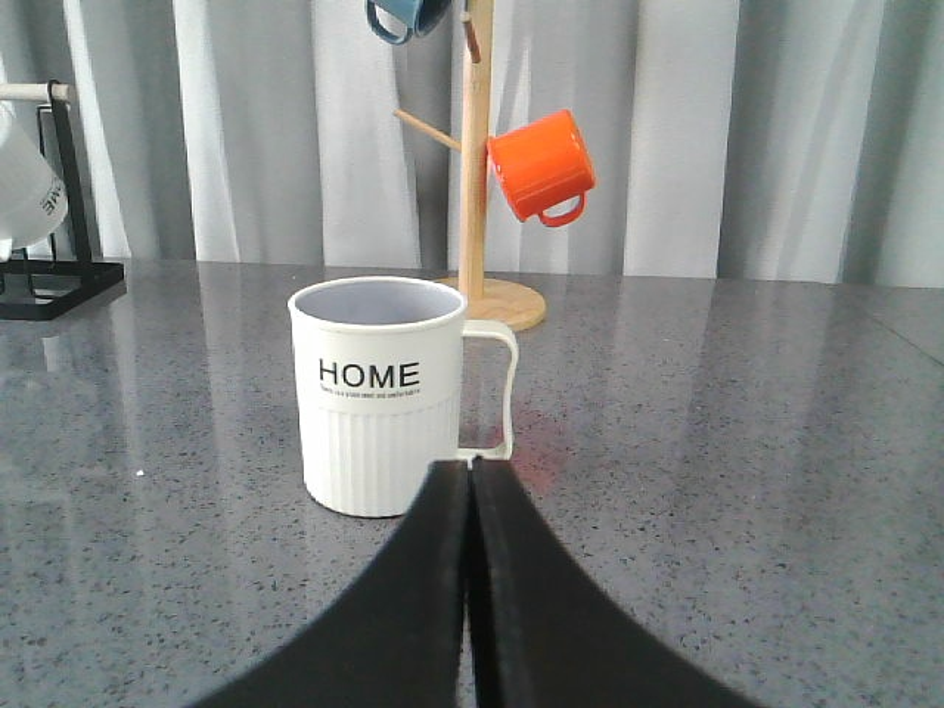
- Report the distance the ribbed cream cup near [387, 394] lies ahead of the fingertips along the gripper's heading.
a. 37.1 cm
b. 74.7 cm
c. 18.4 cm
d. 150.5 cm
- c.
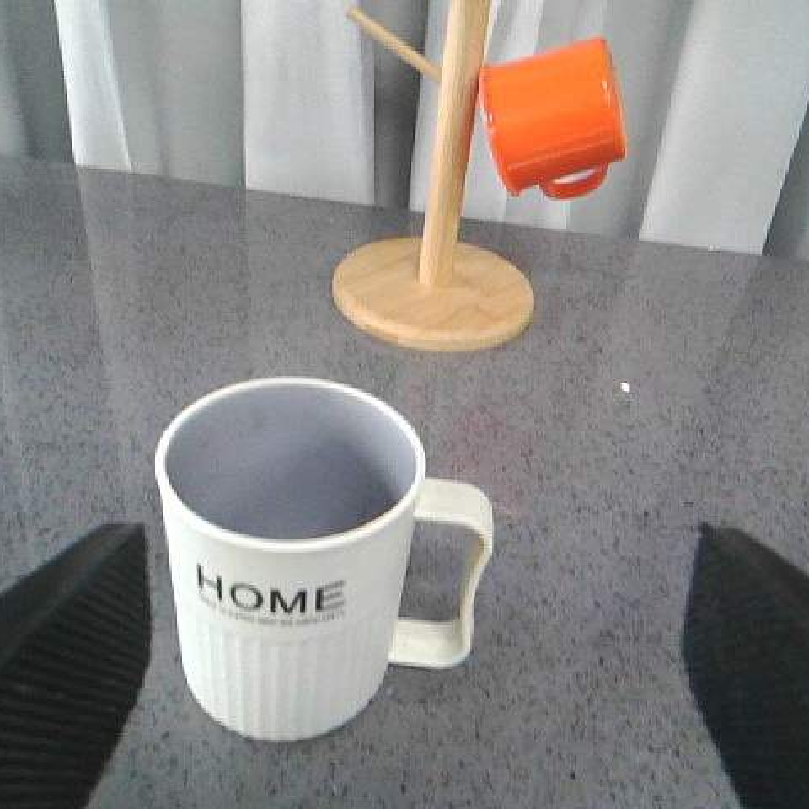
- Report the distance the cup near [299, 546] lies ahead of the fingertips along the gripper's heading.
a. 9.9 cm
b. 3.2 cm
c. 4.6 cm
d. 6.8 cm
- a.
